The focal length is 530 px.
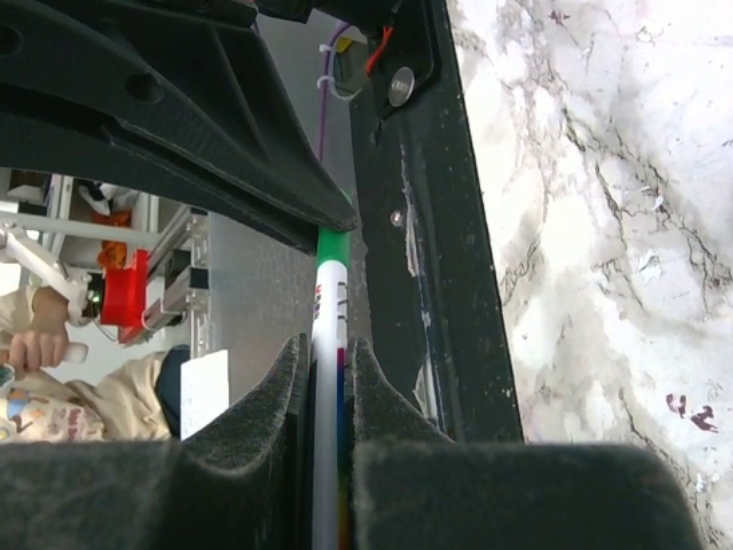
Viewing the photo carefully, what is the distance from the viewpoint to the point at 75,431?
86.8cm

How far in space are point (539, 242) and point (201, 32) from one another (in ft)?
0.669

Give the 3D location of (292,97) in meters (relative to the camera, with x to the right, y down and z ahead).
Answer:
(-0.081, -0.192, 0.566)

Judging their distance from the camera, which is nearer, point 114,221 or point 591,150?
point 591,150

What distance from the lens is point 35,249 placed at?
100.2 centimetres

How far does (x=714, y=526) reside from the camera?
0.681ft

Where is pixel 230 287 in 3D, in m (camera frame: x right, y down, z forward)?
(-0.176, 0.016, 0.678)

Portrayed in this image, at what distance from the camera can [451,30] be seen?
37.2 centimetres

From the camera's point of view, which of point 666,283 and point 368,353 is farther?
point 666,283

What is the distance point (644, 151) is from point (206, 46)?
0.656 feet

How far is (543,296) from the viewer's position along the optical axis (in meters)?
0.285

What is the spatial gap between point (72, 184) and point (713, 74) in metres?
2.194

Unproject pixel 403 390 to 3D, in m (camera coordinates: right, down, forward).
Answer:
(0.026, 0.081, 0.368)

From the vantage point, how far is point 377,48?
0.426m

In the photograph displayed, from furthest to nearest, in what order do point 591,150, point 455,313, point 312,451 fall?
1. point 455,313
2. point 591,150
3. point 312,451

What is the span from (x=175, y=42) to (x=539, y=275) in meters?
0.213

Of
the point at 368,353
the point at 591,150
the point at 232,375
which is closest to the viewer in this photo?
the point at 368,353

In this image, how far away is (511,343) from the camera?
0.982 ft

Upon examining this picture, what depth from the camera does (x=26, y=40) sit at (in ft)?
0.377

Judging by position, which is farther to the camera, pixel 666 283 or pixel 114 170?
pixel 666 283

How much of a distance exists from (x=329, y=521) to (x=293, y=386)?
26 millimetres

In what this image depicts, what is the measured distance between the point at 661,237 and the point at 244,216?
18.4 centimetres

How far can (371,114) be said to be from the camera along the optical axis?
440mm
